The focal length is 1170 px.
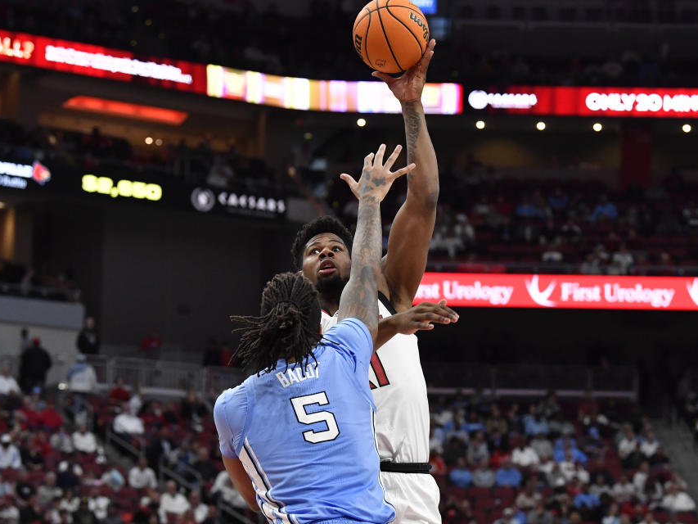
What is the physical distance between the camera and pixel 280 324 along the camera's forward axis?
390 cm

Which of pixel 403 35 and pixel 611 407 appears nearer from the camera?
pixel 403 35

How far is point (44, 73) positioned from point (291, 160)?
25.5 feet

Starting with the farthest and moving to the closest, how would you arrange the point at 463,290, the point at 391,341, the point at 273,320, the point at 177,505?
the point at 463,290, the point at 177,505, the point at 391,341, the point at 273,320

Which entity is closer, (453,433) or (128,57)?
(453,433)

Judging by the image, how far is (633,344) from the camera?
32.2m

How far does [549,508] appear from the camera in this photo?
19471 millimetres

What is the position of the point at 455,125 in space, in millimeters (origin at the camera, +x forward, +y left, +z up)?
(35017, -3184, 4078)

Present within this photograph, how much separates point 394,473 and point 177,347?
2715 cm

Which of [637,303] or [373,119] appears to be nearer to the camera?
[637,303]

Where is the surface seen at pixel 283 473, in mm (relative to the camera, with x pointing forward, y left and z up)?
(3884, 218, -703)

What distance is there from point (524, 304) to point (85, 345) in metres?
10.0

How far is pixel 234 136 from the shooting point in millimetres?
34889

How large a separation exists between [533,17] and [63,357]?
1828 centimetres

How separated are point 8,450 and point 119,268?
14913 millimetres

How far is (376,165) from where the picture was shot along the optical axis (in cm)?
445

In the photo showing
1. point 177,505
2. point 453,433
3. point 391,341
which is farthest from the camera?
point 453,433

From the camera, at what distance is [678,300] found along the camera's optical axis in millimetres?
27259

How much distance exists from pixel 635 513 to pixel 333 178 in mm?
15182

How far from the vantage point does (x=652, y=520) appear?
19605 mm

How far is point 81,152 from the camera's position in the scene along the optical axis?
28.5 m

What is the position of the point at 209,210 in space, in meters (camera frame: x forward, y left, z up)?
(29.58, 3.54, 1.29)

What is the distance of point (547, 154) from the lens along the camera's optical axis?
36.3 m
